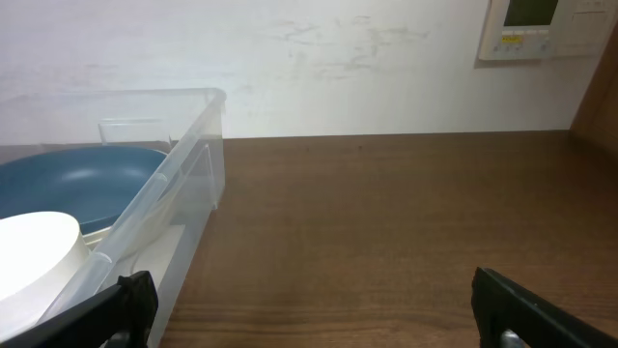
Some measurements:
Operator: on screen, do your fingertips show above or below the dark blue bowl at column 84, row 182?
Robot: below
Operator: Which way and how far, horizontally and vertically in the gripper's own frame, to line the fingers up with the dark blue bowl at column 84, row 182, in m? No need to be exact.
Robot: left 0.29; down 0.11
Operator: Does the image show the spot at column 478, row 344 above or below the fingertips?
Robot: below
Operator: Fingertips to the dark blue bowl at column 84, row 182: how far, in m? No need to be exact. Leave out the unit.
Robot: 0.43
